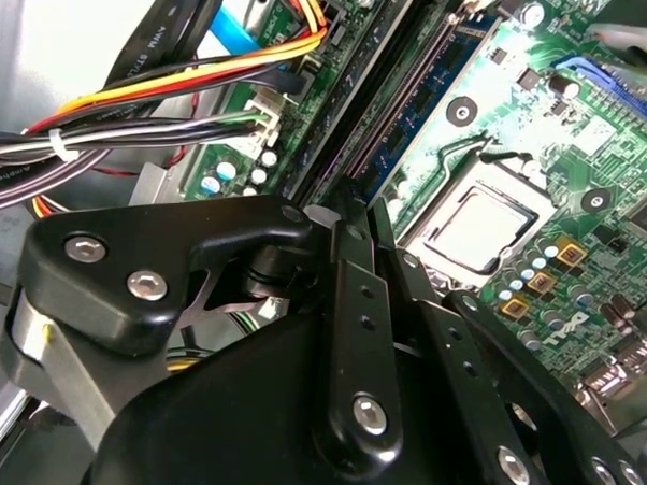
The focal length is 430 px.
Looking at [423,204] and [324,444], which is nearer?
[324,444]

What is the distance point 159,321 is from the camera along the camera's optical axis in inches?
2.76

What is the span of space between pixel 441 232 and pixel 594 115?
7.4cm

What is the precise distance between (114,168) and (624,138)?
21.8 centimetres

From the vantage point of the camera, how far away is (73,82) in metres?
0.176

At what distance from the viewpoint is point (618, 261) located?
199 mm

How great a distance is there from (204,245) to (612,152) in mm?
168

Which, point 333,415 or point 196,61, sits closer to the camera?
point 333,415

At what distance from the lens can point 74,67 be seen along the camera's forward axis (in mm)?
173

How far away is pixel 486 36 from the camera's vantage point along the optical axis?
0.132 metres

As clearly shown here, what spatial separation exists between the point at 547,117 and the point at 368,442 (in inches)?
5.93

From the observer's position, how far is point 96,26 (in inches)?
6.51

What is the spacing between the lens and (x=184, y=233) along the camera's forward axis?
9.0cm

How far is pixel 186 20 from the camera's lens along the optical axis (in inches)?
4.10

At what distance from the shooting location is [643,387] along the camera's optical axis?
0.740 ft

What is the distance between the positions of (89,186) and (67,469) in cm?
13.7

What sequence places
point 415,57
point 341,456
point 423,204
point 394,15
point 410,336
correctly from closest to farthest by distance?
point 341,456, point 410,336, point 394,15, point 415,57, point 423,204

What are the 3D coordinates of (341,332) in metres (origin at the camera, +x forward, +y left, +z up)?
(0.081, -0.003, -0.017)

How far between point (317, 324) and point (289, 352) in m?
0.012

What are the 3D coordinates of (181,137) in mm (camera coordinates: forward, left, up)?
(124, 42, 31)

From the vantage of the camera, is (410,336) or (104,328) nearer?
(104,328)

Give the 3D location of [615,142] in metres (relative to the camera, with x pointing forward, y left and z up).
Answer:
(0.168, -0.117, 0.040)

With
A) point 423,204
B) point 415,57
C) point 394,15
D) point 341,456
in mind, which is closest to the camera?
point 341,456
